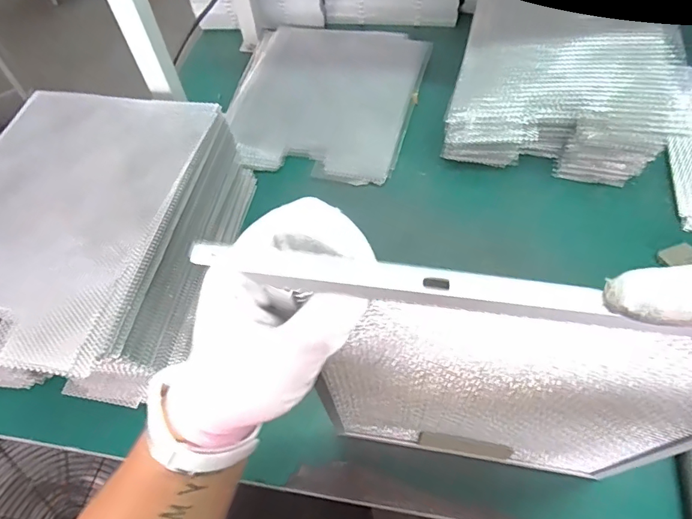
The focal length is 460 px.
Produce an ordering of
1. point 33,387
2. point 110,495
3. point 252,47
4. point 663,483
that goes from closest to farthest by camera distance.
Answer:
point 110,495 < point 663,483 < point 33,387 < point 252,47

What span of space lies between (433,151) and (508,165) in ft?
0.363

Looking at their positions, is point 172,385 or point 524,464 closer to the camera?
point 172,385

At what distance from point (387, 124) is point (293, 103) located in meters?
0.173

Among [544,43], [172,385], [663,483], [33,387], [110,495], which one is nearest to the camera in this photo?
[172,385]

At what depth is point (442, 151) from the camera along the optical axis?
2.237 ft

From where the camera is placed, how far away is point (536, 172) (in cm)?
66.9

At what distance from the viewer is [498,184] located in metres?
0.672

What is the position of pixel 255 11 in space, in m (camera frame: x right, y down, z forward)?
(-0.168, -0.461, 0.854)

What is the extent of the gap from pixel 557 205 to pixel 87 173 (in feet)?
1.983

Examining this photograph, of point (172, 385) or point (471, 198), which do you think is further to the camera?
point (471, 198)

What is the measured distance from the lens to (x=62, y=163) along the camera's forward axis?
0.529 meters

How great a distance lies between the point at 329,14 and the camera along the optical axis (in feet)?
2.915

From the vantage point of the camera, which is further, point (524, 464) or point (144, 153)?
point (144, 153)

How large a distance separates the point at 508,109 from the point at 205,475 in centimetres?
51.7

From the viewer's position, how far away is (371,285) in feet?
0.517

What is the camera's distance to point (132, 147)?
0.543 metres

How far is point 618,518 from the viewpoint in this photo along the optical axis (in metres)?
0.428

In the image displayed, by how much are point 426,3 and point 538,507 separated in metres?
0.817

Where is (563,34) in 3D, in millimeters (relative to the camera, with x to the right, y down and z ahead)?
(306, -316, 647)

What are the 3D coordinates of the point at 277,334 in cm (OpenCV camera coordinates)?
(-3.1, 3.4, 20.7)

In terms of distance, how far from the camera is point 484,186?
0.672m

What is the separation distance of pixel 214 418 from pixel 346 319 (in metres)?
0.088
